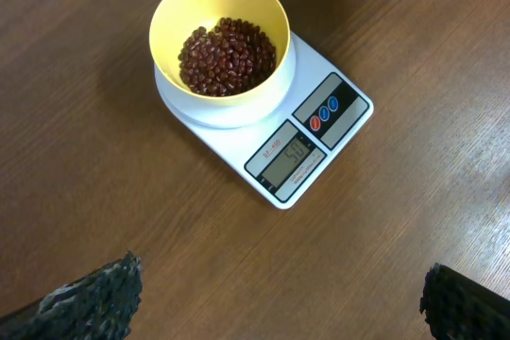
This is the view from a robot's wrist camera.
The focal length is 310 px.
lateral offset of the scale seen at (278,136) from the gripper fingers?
0.9 cm to the left
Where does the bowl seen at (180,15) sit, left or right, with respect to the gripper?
left
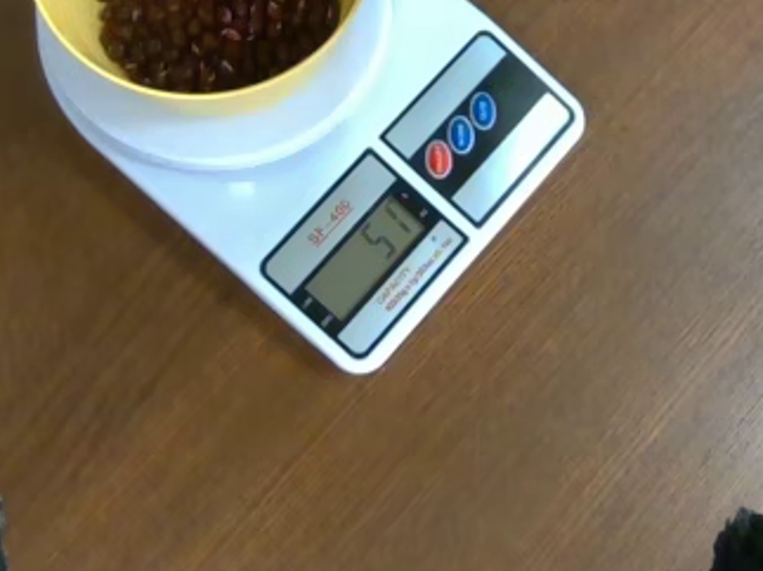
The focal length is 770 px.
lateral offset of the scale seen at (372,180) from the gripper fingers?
0.1 cm to the right
